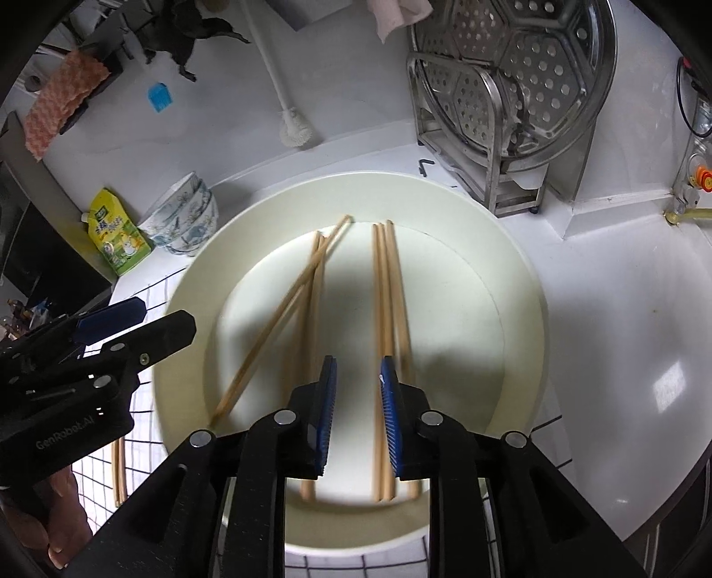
Quick one: depth of the surface at (382, 183) (cm)? Answer in a sentence.
The estimated depth of the surface at (382, 183) from the camera is 23.4 cm.
The surface at (131, 365) — depth (cm)? Answer in a sentence.
The camera sees the surface at (131, 365) at a depth of 8.5 cm.
Find the depth of the surface at (365, 342). Give it in cm. Answer in a sentence.
From the lens, the surface at (365, 342) is about 21.0 cm away.
between the surface at (452, 174) and the surface at (193, 375) which is further from camera
Answer in a sentence.
Of the surface at (452, 174) and the surface at (193, 375), the more distant from the viewpoint is the surface at (452, 174).
Less than 80 cm between the lens and the surface at (396, 151)?
Yes
Distance from the surface at (561, 213) to the surface at (452, 174) (cm)? Answer in a sentence.
Measured in 3D, the distance from the surface at (452, 174) to the surface at (561, 213) is 15.3 cm.
What is the distance between the camera and the surface at (561, 213) (cm)? Answer in a sentence.
The estimated depth of the surface at (561, 213) from the camera is 22.9 cm.
For the log: distance between the surface at (131, 365) and the surface at (396, 151) (cm)? Answer in a sentence.
The direct distance between the surface at (131, 365) and the surface at (396, 151) works out to 44.6 cm.
